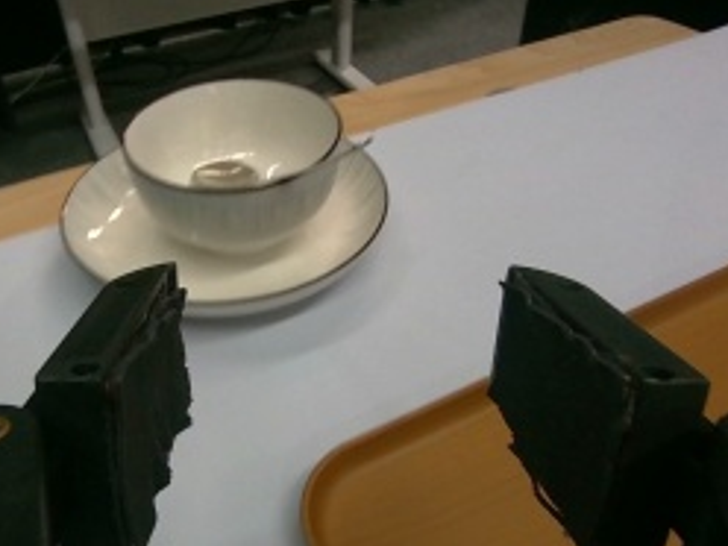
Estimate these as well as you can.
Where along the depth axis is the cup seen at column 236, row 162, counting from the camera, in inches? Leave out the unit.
15
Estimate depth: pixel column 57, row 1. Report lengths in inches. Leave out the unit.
57
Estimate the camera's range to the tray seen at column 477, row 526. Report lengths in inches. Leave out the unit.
10
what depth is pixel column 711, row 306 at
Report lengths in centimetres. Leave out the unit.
34
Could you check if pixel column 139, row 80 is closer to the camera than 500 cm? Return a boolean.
true
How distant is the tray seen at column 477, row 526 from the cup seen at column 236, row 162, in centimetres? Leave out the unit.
24
